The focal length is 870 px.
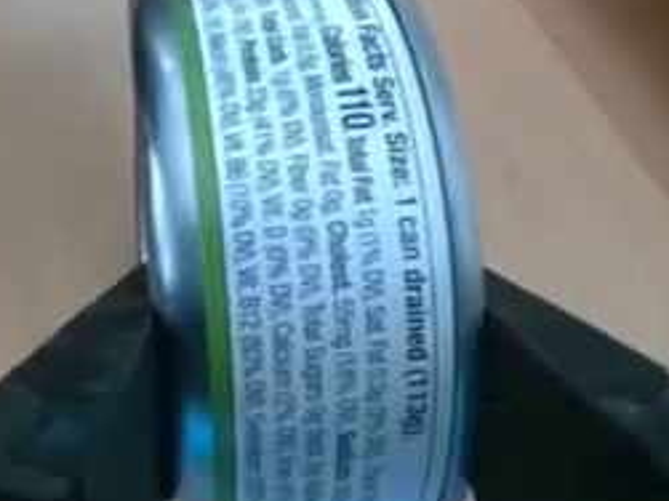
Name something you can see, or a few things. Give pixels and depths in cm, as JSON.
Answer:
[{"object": "tin", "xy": [302, 246], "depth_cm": 8.9}]

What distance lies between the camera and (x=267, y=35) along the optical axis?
98mm

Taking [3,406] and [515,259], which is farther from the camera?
[515,259]

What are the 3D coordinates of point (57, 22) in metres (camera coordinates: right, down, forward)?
(-0.066, -0.054, 0.196)

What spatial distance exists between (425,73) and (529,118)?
0.385 feet

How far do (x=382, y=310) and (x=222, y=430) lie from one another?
20 millimetres

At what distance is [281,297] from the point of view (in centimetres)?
8.8

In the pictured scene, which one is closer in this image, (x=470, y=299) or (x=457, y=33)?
(x=470, y=299)

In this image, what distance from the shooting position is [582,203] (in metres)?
0.20

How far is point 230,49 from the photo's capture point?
3.78 inches

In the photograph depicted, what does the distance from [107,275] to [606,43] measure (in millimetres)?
138

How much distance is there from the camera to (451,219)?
0.09 m

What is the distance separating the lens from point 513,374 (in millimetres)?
89

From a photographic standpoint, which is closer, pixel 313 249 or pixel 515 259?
pixel 313 249

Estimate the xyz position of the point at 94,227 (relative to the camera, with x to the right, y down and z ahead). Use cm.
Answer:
(-5.0, -0.5, 17.7)

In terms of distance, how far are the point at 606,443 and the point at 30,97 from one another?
0.15 metres

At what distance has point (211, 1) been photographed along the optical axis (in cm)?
10.1

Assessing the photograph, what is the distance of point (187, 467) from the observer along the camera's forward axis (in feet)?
0.31
